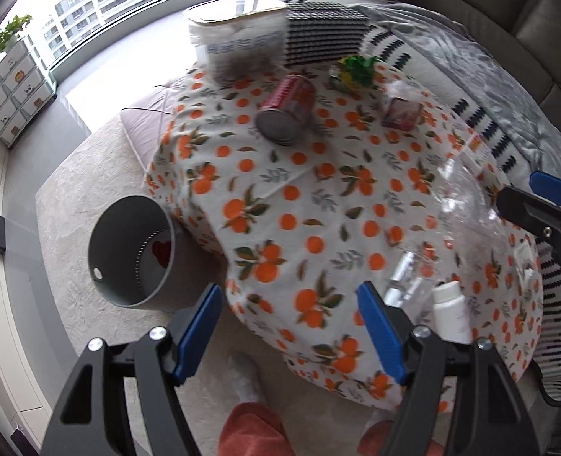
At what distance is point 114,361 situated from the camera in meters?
0.06

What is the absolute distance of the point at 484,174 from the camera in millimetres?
319

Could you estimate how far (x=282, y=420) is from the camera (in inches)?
19.92

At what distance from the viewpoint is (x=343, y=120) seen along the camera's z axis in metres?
0.33

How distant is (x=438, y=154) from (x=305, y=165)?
24.1 centimetres

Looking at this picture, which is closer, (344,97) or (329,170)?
(329,170)

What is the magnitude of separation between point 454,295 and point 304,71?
1.442 ft

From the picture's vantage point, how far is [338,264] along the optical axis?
26.0 cm

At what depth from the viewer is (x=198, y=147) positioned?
1.003ft

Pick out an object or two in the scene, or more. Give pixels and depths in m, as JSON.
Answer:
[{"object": "pink cushion", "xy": [146, 125], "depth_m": 0.688}, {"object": "orange-print table", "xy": [288, 191], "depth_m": 0.287}, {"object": "grey trash bin", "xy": [131, 250], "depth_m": 0.547}]

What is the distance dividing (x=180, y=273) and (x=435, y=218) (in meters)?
0.44

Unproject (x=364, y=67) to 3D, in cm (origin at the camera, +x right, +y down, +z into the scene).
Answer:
(13.0, -25.2, 28.9)

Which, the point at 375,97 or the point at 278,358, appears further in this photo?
the point at 278,358

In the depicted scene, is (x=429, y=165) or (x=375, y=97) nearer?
(x=429, y=165)

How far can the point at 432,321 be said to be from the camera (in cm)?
23.7

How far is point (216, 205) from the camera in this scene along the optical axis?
10.98 inches

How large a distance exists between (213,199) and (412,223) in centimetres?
26.1

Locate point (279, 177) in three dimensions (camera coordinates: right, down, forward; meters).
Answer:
(-0.001, -0.063, 0.293)
